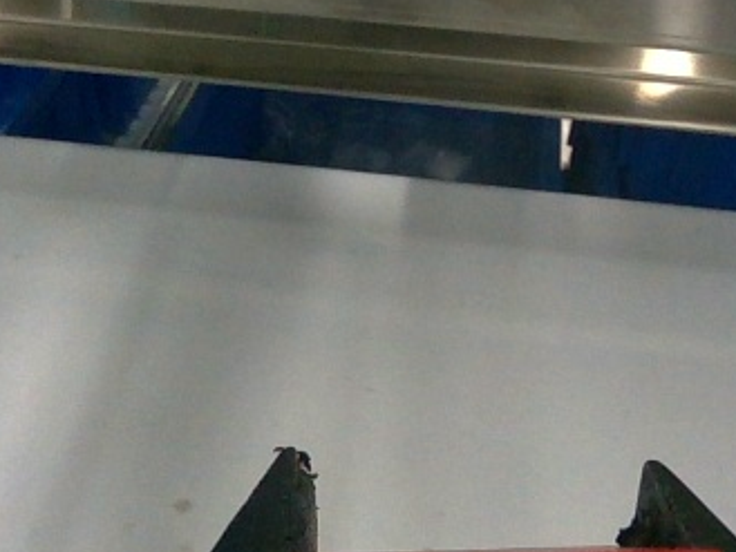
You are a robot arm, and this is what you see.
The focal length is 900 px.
I'd like the distance from the camera to the spot at column 289, row 293. Answer in a sentence.
The camera is separated from the spot at column 289, row 293 by 38.4 centimeters.
Seen from the camera, which is farther off, the spot at column 493, row 233 or the spot at column 236, row 445? Answer in a sentence.
Measured from the camera, the farther of the spot at column 493, row 233 and the spot at column 236, row 445 is the spot at column 493, row 233.
How far is the spot at column 327, row 39 from me, looking through this camera? Answer in a sentence.
The distance from the camera to the spot at column 327, row 39 comes out to 32.3 centimeters.
What's the distance to the spot at column 236, row 490 from the camera position? Answer in a sentence.
In this image, the depth of the spot at column 236, row 490 is roughly 32.9 centimeters.
In three-dimensional space, how far apart are the spot at column 327, row 39 and the spot at column 444, row 269? Answer in a sentence.
The real-world distance between the spot at column 327, row 39 and the spot at column 444, row 269 is approximately 11.7 centimeters.
What depth does the camera see the spot at column 444, row 269 at? Answer in a sentence.
The depth at the spot at column 444, row 269 is 39.1 centimeters.
How far apart, point to point, are the spot at column 236, row 490 and the spot at column 493, row 233? Answer in a sentence.
The spot at column 236, row 490 and the spot at column 493, row 233 are 16.1 centimeters apart.
If I'm looking through this camera, how far away is the spot at column 361, row 374? Answer in a sentence.
The camera is separated from the spot at column 361, row 374 by 35.9 centimeters.
